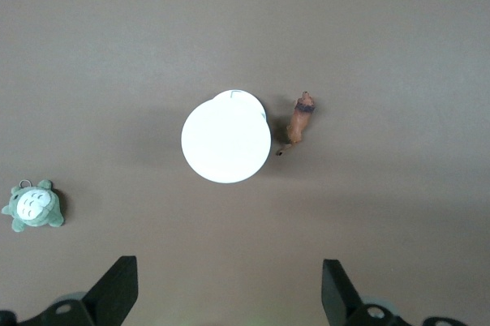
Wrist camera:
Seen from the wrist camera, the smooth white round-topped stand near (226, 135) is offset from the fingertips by 0.8 in to the left.
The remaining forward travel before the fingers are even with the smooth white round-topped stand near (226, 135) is 9.7 in.
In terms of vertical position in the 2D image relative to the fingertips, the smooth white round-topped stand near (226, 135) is further up.
